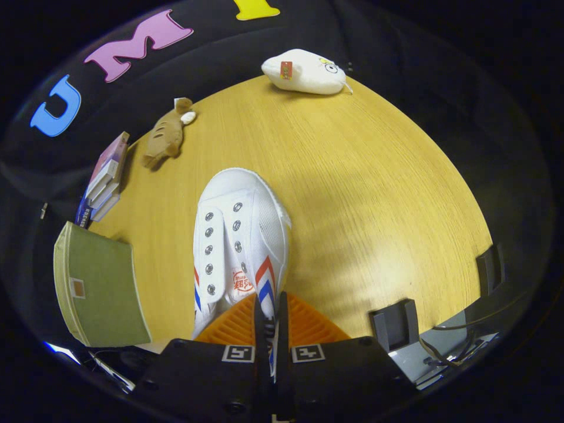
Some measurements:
> Which one is more distant from the lens: the spot at [252, 222] or the bench at pixel [362, 194]?
the bench at pixel [362, 194]
> Which one is more distant from the lens: the spot at [185, 321] or the white shoe at pixel [238, 247]?
the spot at [185, 321]
> Which one is more distant from the lens: the spot at [331, 126] or the spot at [364, 210]?
the spot at [331, 126]
> Which one is more distant from the lens: the spot at [328, 244] or the spot at [198, 180]?
the spot at [198, 180]
> What's the camera's distance to the spot at [348, 193]? (Unit: inches)
10.0 in
> Not the pixel distance, the real one: how far is the white shoe at pixel [238, 247] from the bench at pixel [362, 194]? (Unit: inches)
7.4 in
> what is distance between the spot at [331, 126] and the spot at [252, 222]
(Unit: inches)
10.7 in
> dist the spot at [364, 210] to the spot at [348, 193]? (Unit: inches)
1.4 in
